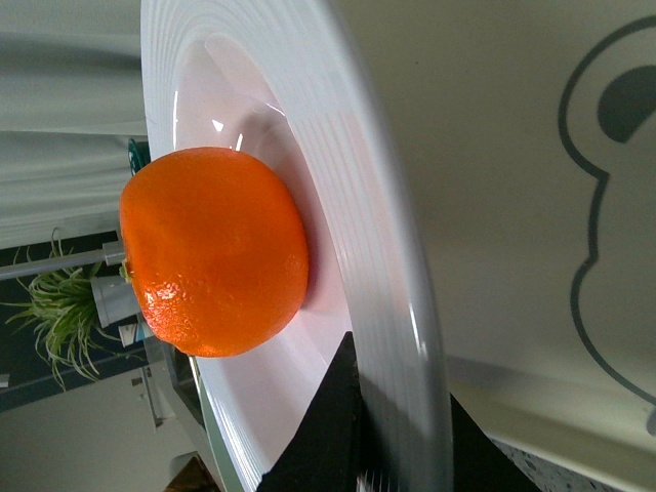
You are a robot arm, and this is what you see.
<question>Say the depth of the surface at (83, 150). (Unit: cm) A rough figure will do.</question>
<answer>about 60 centimeters</answer>
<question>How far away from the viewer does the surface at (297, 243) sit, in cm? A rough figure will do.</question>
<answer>about 14 centimeters</answer>
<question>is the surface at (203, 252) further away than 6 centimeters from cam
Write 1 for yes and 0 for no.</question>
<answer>1</answer>
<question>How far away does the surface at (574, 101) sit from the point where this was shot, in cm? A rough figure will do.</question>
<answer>about 10 centimeters</answer>
